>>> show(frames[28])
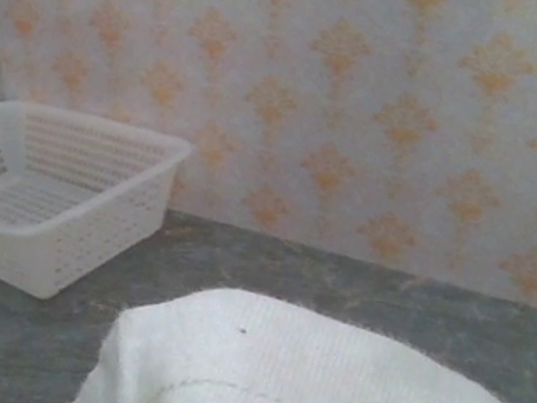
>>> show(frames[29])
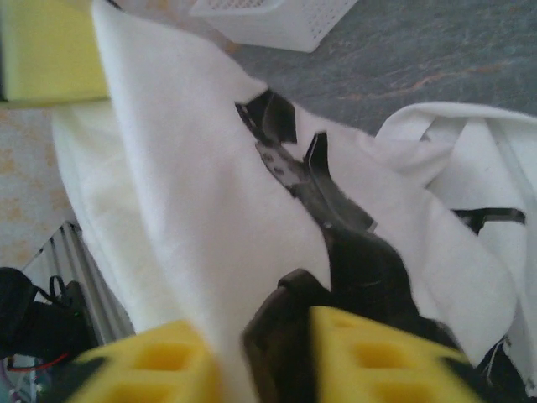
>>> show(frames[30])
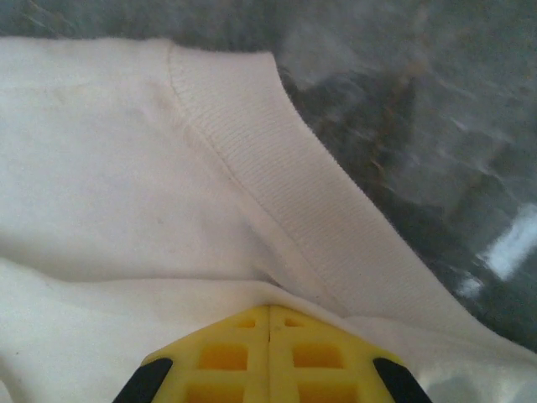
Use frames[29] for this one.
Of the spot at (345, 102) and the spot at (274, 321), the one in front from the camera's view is the spot at (274, 321).
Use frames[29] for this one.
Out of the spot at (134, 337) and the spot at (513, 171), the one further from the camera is the spot at (513, 171).
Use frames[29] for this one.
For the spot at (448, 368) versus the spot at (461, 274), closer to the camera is the spot at (448, 368).
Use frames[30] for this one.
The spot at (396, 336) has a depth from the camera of 3.2in.
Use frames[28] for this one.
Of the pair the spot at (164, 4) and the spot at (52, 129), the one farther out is the spot at (52, 129).
